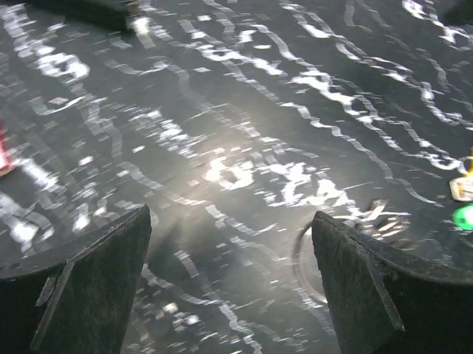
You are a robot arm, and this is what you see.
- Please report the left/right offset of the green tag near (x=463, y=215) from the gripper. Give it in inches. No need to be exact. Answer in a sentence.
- It comes to 9 in right.
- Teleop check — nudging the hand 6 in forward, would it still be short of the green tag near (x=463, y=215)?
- No
